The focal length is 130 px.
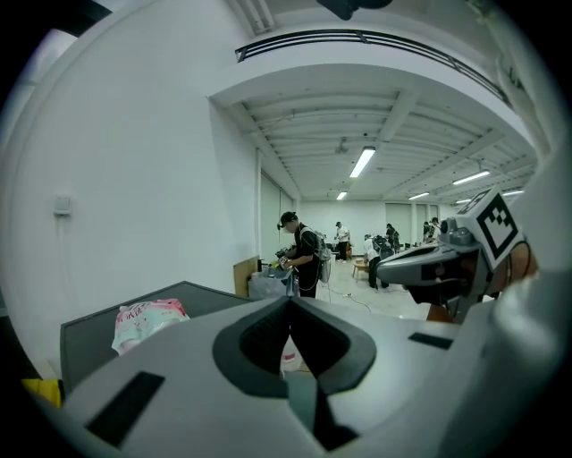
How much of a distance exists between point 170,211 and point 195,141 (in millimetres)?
625

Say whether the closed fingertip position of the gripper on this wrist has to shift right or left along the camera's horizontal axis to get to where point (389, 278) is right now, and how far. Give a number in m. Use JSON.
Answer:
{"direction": "right", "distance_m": 0.116}

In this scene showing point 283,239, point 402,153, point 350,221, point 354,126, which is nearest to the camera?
point 354,126

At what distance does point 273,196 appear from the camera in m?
3.19

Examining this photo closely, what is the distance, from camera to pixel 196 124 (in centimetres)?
84.1

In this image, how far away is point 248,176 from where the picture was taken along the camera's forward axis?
1.78 metres

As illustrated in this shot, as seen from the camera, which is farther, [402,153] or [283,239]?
[283,239]

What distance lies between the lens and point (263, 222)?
2615 millimetres

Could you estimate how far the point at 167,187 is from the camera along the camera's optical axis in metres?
0.71

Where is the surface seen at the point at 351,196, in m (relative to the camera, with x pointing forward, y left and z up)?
(4.409, -2.325, 1.201)

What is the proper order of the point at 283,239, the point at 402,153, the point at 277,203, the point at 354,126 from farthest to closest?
the point at 283,239
the point at 277,203
the point at 402,153
the point at 354,126

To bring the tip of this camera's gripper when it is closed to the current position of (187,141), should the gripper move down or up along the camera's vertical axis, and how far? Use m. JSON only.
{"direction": "up", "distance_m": 0.744}

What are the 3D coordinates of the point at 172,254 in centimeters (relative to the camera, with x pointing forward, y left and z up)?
(75.0, 77.4, -16.5)

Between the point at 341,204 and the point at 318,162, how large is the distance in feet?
6.94

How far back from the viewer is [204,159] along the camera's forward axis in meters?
1.00

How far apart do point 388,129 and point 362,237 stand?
3.65 metres

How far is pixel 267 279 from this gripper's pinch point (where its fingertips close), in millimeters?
1622

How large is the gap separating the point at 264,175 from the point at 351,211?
3.29 metres

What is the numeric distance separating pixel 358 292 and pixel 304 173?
3.24 meters

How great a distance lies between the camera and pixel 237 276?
151.6 centimetres

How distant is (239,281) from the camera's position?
156.8cm

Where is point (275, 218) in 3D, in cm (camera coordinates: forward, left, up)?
(334.8, 25.4, 29.0)

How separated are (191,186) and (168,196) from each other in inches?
8.90

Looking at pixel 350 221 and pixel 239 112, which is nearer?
pixel 239 112

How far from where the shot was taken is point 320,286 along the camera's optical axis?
2.98 metres

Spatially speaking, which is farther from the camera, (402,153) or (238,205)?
(402,153)

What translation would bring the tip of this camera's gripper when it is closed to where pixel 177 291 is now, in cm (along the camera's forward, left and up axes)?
(36.7, 49.3, -22.0)
